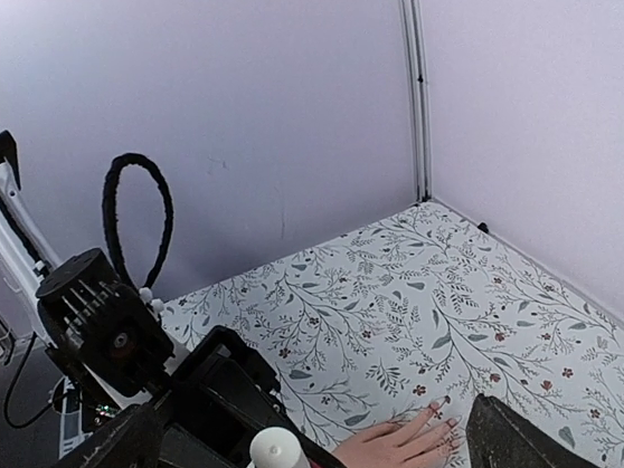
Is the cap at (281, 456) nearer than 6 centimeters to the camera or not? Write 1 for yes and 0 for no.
0
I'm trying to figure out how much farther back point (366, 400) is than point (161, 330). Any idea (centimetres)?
30.6
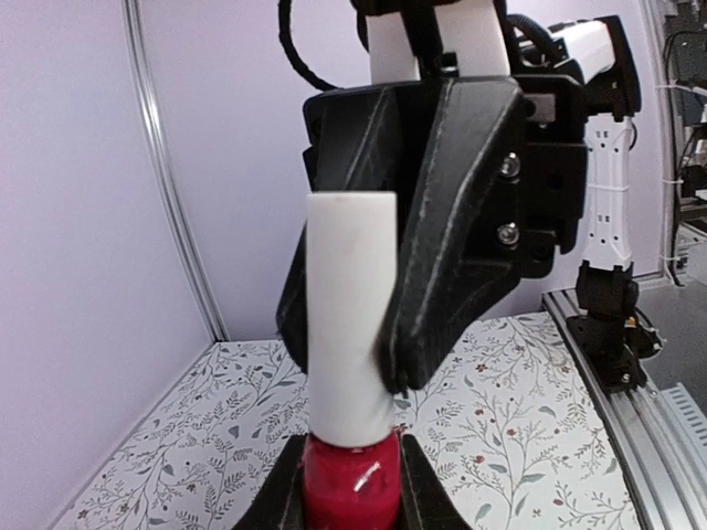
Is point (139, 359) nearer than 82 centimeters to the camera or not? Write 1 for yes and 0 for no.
1
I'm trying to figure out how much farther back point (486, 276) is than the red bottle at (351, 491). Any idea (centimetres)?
4.2
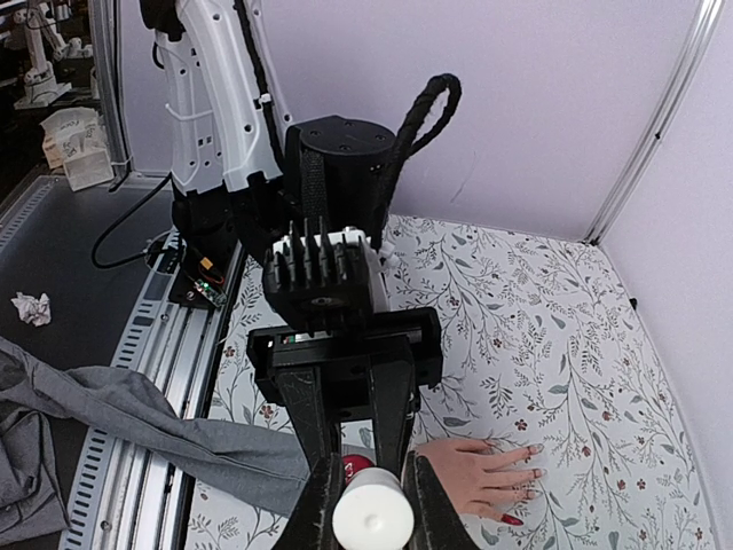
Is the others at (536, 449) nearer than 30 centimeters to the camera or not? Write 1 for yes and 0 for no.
0
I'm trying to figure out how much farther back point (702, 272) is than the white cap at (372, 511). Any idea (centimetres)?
42.9
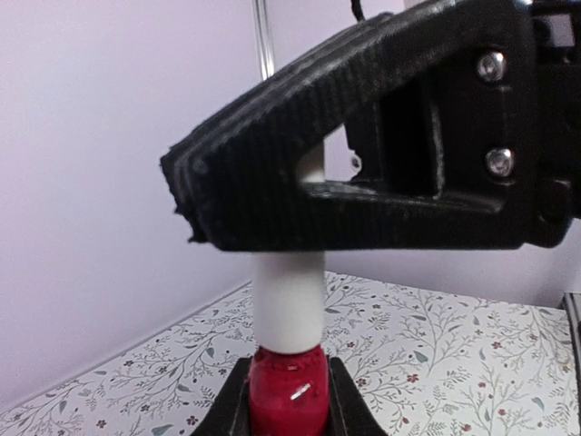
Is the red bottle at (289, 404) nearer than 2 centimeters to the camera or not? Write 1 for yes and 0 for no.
0
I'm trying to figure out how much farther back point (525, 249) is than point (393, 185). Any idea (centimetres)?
41.8
